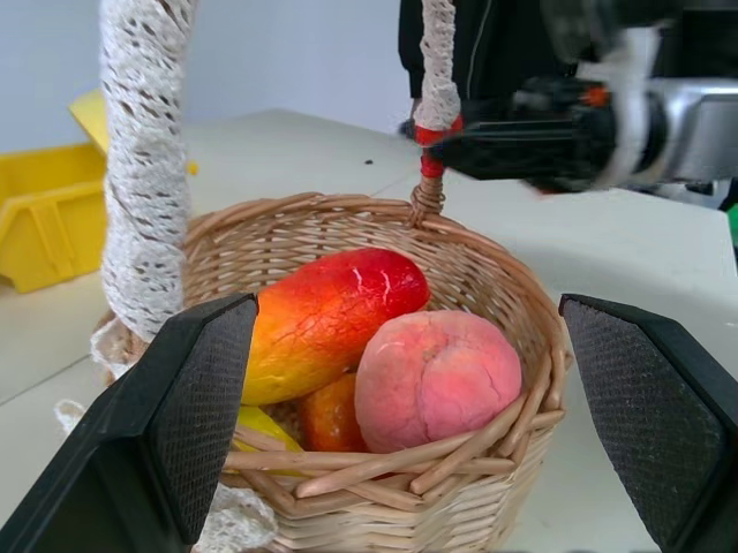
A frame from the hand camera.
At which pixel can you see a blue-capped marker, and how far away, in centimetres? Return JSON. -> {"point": null, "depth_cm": null}
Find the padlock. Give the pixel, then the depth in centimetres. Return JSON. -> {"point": null, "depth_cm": null}
Between the mango and the point at (700, 500), what's closest to the camera? Return JSON. -> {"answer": "point at (700, 500)"}
